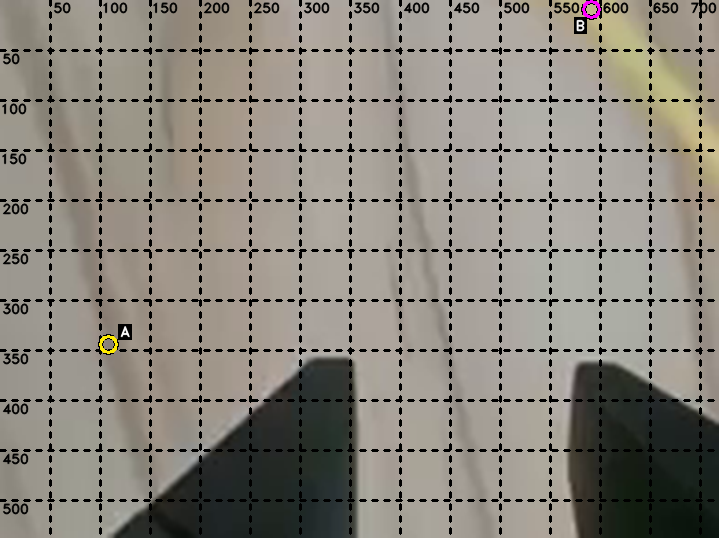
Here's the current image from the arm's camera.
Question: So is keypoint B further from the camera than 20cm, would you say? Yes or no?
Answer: Yes

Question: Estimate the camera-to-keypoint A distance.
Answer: 25.1cm

